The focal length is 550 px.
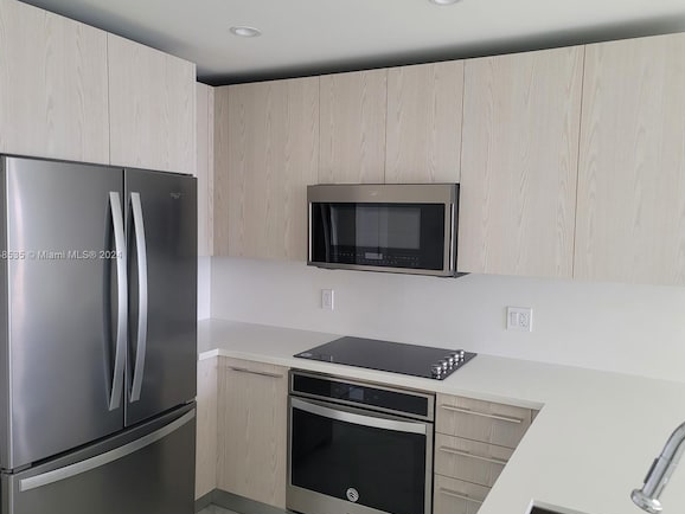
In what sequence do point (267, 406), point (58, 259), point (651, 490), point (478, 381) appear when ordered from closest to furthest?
point (651, 490) → point (58, 259) → point (478, 381) → point (267, 406)

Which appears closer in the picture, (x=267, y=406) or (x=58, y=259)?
(x=58, y=259)

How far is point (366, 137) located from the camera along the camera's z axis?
2.63 meters

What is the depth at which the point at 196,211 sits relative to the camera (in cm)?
247

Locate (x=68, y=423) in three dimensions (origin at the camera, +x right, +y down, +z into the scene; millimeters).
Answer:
(-964, 585, 1941)

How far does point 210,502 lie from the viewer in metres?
2.93

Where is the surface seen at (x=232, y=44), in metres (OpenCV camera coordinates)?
(-0.49, -0.96, 2.48)

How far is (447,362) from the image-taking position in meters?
2.43

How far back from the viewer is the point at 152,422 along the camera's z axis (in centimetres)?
229

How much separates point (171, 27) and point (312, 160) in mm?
888

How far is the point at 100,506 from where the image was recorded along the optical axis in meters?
2.08

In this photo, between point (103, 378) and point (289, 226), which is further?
point (289, 226)

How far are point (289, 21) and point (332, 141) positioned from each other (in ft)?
2.22

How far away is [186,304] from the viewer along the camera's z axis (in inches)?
95.3

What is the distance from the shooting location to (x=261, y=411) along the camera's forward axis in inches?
106

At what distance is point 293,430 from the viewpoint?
2611mm

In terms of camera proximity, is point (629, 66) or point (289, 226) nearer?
point (629, 66)

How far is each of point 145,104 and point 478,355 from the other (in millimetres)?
1897

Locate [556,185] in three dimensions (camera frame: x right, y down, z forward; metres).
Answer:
(0.87, -0.29, 2.22)

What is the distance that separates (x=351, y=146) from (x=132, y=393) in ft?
4.84

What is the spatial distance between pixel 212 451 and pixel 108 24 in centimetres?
205

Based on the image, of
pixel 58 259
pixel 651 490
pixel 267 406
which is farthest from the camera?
pixel 267 406

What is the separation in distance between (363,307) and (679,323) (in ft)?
4.91
